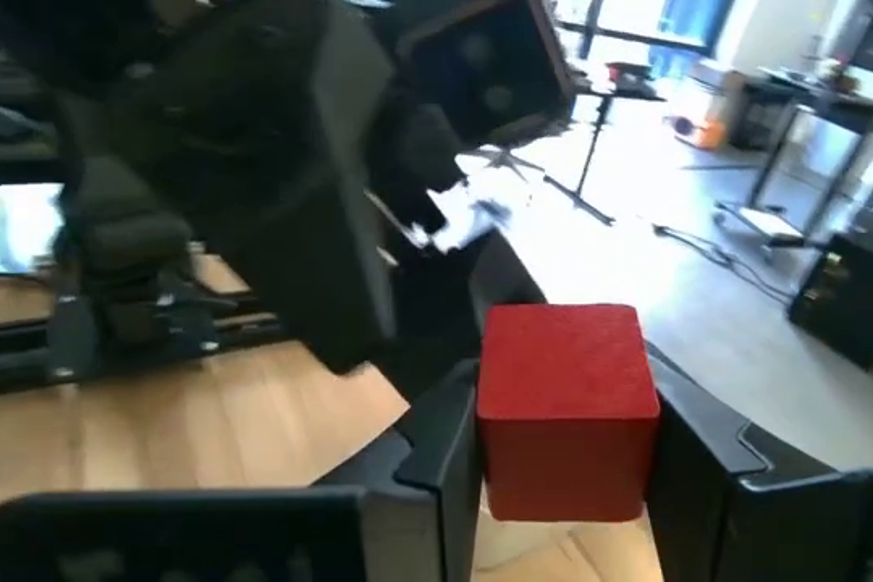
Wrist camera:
1. Would the red block at 566,385 make it through a 12 mm-wide passage?
nope
2. Estimate the camera's range to the red block at 566,385. Give it in millimeters. Digits only.
86
